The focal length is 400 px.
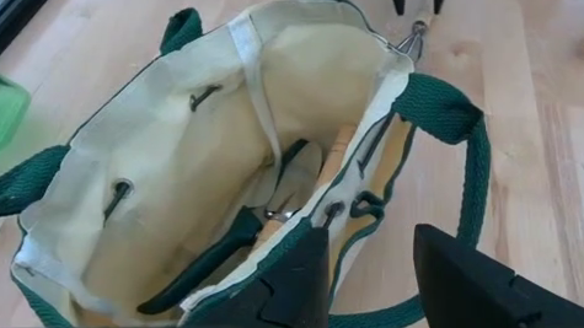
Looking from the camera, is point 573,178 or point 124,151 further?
point 573,178

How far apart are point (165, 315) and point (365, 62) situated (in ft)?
0.626

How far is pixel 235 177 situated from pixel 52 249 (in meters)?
0.132

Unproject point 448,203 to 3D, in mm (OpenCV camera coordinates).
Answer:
(123, 31, 301)

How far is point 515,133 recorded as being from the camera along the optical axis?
1.085 feet

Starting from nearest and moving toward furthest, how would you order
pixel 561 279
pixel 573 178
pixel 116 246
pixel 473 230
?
pixel 473 230
pixel 116 246
pixel 561 279
pixel 573 178

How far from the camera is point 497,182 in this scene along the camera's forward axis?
1.008ft

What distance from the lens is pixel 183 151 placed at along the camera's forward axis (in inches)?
8.94

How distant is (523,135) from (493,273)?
1.016 ft

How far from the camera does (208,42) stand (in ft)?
0.708

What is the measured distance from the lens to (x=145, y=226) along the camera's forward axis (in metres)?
0.220

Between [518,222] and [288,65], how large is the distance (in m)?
0.208

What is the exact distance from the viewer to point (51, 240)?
0.557 feet

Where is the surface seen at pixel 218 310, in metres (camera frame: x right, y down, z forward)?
(-0.012, 0.023, 0.065)

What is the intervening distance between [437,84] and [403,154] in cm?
5.0

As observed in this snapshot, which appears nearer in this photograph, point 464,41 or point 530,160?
point 530,160

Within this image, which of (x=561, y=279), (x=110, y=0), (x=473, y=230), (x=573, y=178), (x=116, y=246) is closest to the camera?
(x=473, y=230)

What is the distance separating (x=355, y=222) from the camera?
0.192 metres

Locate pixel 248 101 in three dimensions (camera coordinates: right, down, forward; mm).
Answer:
(-26, -39, 255)

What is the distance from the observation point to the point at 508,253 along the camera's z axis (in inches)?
10.84

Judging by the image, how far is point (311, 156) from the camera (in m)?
0.303

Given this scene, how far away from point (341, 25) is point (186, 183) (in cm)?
12.6
